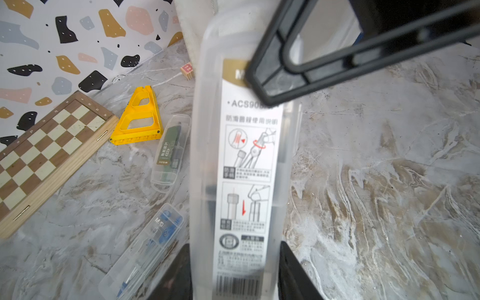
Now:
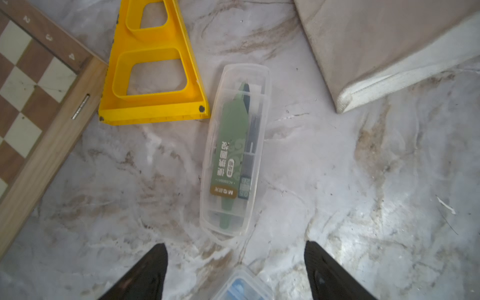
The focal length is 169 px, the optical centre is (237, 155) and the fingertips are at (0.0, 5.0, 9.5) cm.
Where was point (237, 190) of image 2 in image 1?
[170, 163]
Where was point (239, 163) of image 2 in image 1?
[171, 150]
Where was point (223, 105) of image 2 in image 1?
[167, 129]
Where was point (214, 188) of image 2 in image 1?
[158, 161]
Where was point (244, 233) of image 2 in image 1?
[173, 185]
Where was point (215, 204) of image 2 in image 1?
[158, 169]
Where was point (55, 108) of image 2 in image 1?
[91, 134]
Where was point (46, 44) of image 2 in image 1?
[95, 111]
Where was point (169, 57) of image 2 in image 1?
[148, 116]
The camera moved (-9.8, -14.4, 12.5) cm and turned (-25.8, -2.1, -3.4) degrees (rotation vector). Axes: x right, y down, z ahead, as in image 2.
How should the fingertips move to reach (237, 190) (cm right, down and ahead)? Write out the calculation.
Match in image 1: (170, 163)
Lens distortion: small
Corrected for the turn = (170, 163) rotated by (25.8, 2.1, 3.4) degrees = (173, 79)
Shift in y = 79 - 190 = -111 px
Pixels from centre = 79 - 155 = -76 px
Depth = (focal length * move down - pixels from centre * move ahead) / shift = (169 * (-14.4) - (-76) * 12.5) / (-111) = (-2433.6 - (-950)) / (-111) = -1483.6 / (-111) = 13.4 cm
Right of the camera: about 0.0 cm
Down from the camera: about 2.6 cm
From the fingertips = (right, down, depth) - fingertips = (0.0, 2.6, 13.4) - (0.0, 5.0, 9.5) = (0.0, -2.4, 3.9) cm
If I closed now, would that point be between the fingertips? no
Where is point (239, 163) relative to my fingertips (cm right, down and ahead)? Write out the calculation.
Match in image 1: (171, 150)
Lens distortion: small
Corrected for the turn = (171, 150) rotated by (25.8, 2.1, 3.4) degrees = (173, 63)
Shift in y = 63 - 163 = -100 px
Pixels from centre = 63 - 155 = -92 px
Depth = (focal length * move down - pixels from centre * move ahead) / shift = (169 * (-14.4) - (-92) * 12.5) / (-100) = (-2433.6 - (-1150)) / (-100) = -1283.6 / (-100) = 12.8 cm
Right of the camera = (x - centre x) * depth / focal length = (239 - 237) * 12.8 / 169 = 0.2 cm
Down from the camera = (y - centre y) * depth / focal length = (163 - 155) * 12.8 / 169 = 0.6 cm
From the fingertips = (right, down, depth) - fingertips = (0.2, 0.6, 12.8) - (0.0, 5.0, 9.5) = (0.2, -4.4, 3.3) cm
If I closed now, would that point be between the fingertips? no
